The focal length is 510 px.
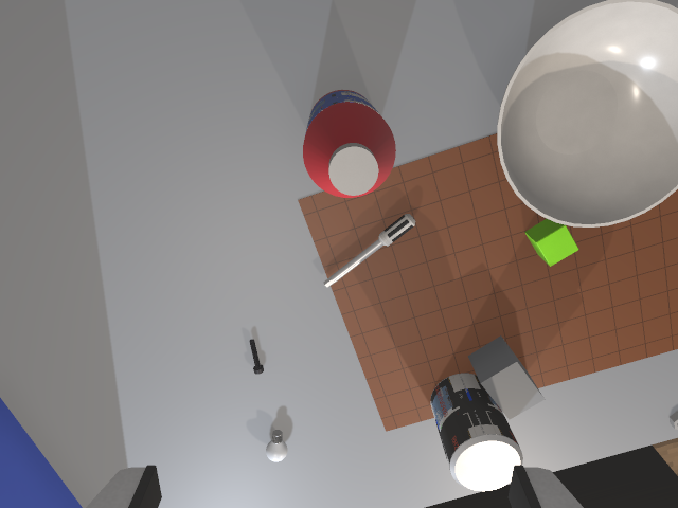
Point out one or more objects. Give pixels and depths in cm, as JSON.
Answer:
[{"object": "bolt", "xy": [255, 357], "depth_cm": 57.3}, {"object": "bottle", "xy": [350, 158], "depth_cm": 30.3}, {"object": "block", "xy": [552, 241], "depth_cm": 50.2}, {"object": "screwdriver", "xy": [382, 240], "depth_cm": 51.5}, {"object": "can", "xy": [474, 434], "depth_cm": 50.2}, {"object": "bulb", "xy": [277, 447], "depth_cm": 60.6}]

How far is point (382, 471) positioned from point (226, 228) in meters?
0.375

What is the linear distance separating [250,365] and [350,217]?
0.696 ft

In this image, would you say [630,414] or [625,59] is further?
[630,414]

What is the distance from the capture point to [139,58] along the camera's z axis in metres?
0.460

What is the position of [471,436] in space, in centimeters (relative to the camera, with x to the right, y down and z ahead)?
(13.1, 18.1, 50.1)

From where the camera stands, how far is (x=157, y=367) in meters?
0.585

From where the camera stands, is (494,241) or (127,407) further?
(127,407)

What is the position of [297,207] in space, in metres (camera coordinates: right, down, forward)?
(-0.043, -0.047, 0.517)

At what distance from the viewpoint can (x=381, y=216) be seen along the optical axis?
0.522 m

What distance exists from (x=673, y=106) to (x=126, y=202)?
52.5 cm

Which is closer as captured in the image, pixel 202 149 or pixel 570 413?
pixel 202 149

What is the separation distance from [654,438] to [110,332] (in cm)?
67.5

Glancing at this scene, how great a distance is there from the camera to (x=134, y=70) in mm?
464

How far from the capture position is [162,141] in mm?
489

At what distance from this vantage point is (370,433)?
628 mm

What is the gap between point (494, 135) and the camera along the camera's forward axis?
49.4cm

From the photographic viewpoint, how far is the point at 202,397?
0.602 metres
